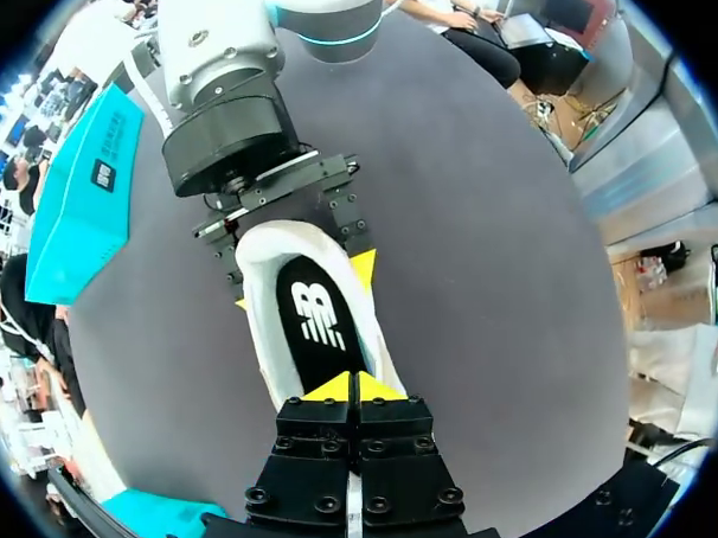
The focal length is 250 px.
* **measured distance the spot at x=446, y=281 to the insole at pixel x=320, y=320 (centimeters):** 12.5
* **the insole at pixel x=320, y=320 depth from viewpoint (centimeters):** 19.0
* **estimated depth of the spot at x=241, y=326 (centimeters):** 23.3
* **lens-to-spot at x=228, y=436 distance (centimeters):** 20.9
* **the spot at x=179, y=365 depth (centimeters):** 22.7
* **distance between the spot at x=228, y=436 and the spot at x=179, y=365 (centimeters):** 10.2
